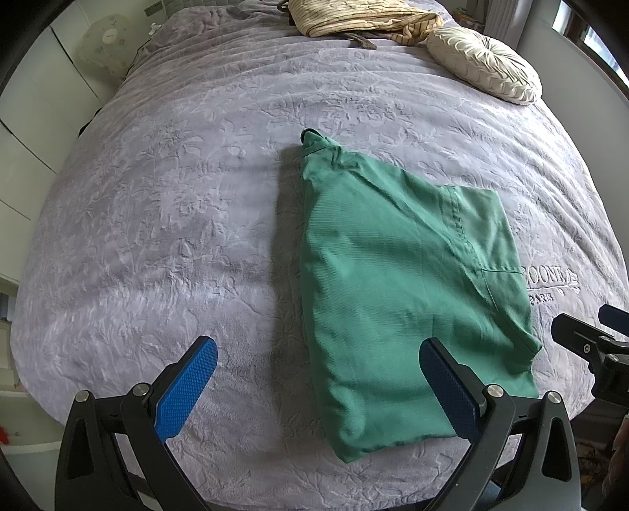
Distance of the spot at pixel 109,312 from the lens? 28.8 cm
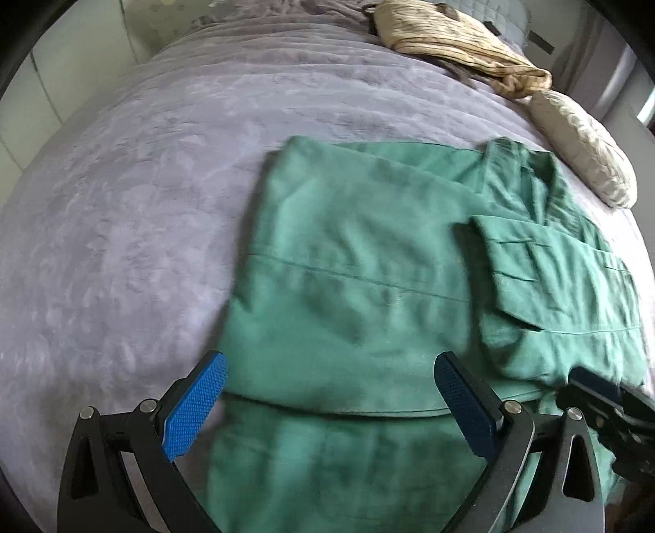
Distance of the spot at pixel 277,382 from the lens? 14.4 cm
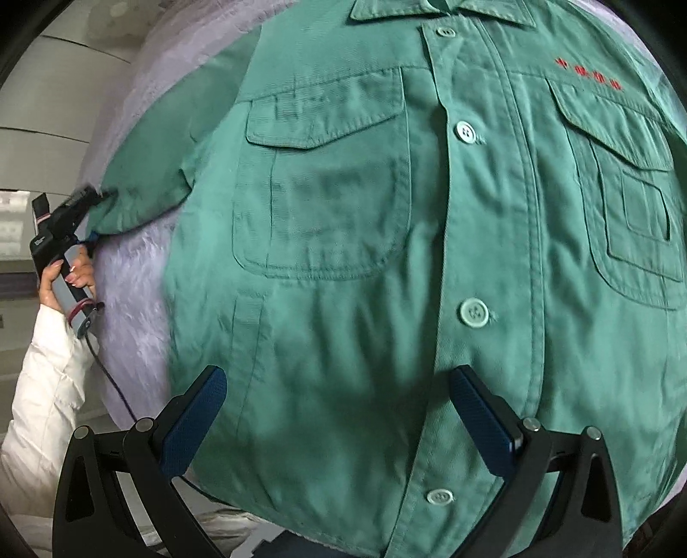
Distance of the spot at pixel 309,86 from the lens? 17.7 cm
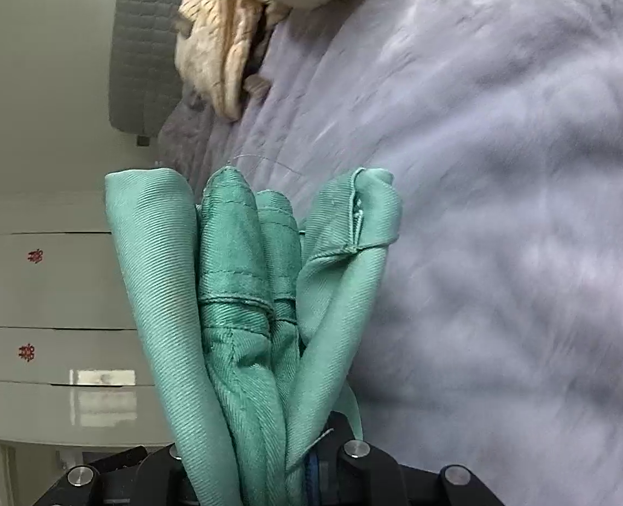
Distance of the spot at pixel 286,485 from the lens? 6.9 cm
